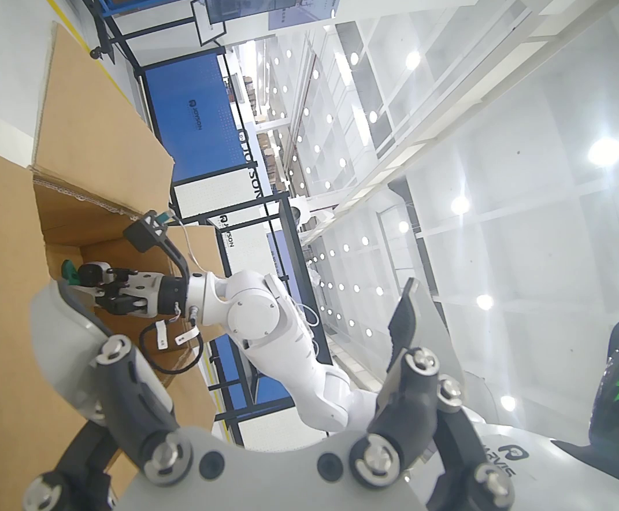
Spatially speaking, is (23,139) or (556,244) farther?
(556,244)

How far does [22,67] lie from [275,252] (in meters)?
2.585

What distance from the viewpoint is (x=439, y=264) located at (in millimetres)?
5256

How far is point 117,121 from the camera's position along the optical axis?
0.918 ft

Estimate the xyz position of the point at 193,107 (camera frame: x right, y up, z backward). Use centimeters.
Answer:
(-135.2, 174.5, -313.7)

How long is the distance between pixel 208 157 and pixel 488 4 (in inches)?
152.03

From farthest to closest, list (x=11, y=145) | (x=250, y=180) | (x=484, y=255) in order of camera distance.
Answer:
(x=484, y=255)
(x=250, y=180)
(x=11, y=145)

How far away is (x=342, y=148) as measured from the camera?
6.256 m

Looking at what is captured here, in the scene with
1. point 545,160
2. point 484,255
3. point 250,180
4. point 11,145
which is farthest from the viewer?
point 484,255

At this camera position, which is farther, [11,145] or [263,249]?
[263,249]

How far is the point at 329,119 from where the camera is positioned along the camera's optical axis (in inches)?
240.93

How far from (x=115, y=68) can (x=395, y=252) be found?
17.975 ft

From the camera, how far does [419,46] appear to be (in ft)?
14.646

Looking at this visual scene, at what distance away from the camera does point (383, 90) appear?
5.104 m

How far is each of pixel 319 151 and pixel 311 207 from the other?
1.282 meters

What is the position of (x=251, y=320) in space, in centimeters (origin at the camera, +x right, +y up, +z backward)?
(-7.9, -8.9, -37.0)

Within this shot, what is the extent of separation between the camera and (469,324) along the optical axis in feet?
15.955

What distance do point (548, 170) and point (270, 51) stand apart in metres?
4.786

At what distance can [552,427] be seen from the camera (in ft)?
13.138

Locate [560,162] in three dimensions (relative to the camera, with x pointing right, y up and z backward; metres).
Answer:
(3.047, 1.132, -3.587)

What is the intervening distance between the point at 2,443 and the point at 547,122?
4.994 m

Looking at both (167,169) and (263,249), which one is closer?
(167,169)

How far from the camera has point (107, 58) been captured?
2.258 metres
